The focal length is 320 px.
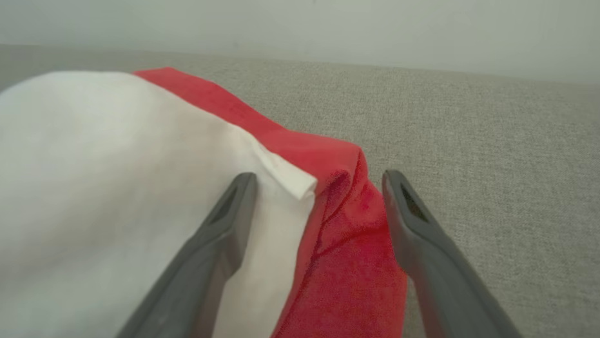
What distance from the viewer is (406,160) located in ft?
0.533

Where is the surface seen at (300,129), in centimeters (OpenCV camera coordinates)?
(0.1, -2.4, 19.5)

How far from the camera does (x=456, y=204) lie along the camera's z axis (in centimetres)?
14.0

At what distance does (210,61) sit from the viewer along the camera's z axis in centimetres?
29.4

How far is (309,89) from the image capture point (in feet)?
0.752

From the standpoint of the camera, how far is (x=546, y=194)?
13.5cm

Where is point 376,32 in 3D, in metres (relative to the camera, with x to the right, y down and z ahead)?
(0.089, -0.158, 0.359)

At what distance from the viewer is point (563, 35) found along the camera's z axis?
295 millimetres

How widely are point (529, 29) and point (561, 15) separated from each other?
29mm

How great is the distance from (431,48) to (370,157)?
25.2 centimetres

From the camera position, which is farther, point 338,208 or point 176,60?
point 176,60

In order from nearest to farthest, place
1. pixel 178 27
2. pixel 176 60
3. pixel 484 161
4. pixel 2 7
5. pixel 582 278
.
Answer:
pixel 582 278 < pixel 484 161 < pixel 176 60 < pixel 178 27 < pixel 2 7

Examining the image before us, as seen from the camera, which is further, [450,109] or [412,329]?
[450,109]

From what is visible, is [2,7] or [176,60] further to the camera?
[2,7]

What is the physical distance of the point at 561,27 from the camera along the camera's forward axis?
291mm

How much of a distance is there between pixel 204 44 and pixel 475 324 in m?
0.463

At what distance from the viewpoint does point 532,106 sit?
181 mm

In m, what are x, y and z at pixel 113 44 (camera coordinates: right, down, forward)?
(-0.275, -0.185, 0.491)

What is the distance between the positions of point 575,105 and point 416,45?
208 mm

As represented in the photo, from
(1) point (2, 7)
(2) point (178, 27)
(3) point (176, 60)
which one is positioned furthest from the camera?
(1) point (2, 7)

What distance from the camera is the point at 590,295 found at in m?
0.104

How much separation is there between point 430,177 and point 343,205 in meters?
0.054

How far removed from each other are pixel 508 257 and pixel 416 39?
29.8 centimetres
